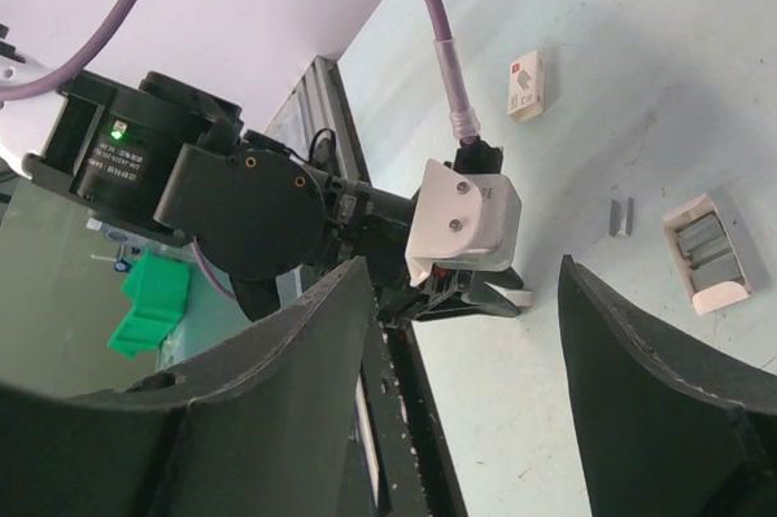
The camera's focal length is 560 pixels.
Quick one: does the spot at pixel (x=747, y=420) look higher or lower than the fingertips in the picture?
lower
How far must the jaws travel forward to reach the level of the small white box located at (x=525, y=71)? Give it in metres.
roughly 0.306 m
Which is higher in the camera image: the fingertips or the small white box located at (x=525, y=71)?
the small white box located at (x=525, y=71)
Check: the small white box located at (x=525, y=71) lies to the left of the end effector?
nope
